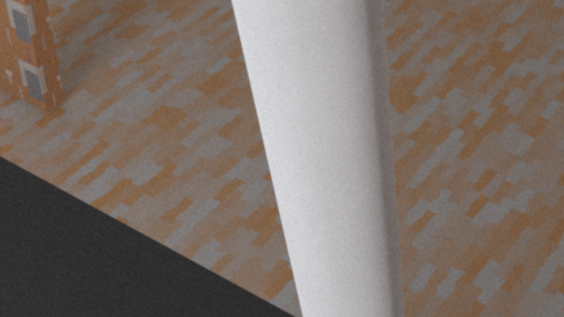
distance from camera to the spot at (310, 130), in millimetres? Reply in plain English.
It's about 311 millimeters away.
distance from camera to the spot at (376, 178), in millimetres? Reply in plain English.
It's about 339 millimeters away.
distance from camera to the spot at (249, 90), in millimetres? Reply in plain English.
It's about 2221 millimeters away.
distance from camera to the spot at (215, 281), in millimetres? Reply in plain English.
It's about 844 millimeters away.
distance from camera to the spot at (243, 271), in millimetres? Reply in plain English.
It's about 1789 millimeters away.
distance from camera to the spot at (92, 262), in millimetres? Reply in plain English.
It's about 860 millimeters away.
